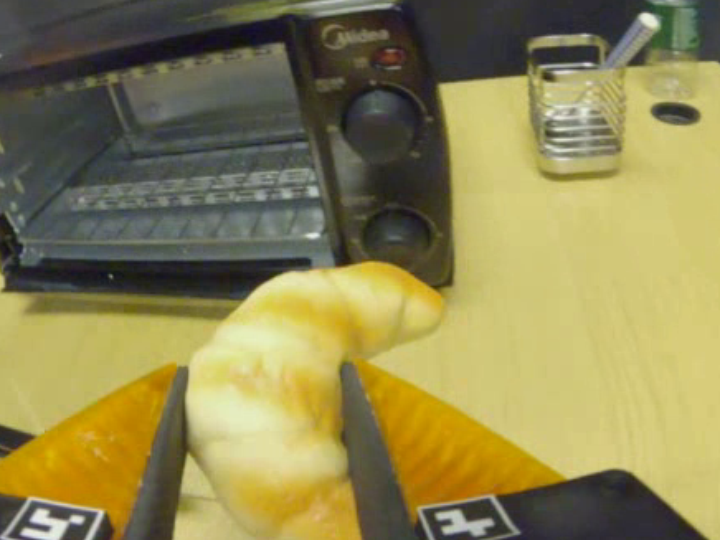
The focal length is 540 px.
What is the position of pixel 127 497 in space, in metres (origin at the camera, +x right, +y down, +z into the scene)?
(-0.039, 0.051, 0.084)

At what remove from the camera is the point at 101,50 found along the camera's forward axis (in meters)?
0.23

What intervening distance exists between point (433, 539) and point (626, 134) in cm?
47.4

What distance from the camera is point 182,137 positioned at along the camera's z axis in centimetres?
46.8

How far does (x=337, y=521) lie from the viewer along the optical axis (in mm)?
108

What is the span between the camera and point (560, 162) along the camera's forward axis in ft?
1.33

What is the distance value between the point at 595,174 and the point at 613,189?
0.090 feet

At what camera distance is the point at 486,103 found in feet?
1.76

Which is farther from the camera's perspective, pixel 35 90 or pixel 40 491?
pixel 35 90

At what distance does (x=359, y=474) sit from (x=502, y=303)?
22.8cm

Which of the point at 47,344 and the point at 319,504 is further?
the point at 47,344

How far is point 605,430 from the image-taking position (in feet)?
0.77

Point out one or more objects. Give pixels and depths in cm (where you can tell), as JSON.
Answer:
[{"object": "oven", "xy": [190, 161]}, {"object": "croissant", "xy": [279, 392], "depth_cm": 13.0}]

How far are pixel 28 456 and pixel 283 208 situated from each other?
28.6 centimetres

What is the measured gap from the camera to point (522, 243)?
35.7 cm

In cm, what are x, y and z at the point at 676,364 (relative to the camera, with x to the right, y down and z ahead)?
(17.6, 6.8, 25.2)

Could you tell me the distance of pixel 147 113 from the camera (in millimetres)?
472

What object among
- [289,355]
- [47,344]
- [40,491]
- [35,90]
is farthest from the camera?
[47,344]
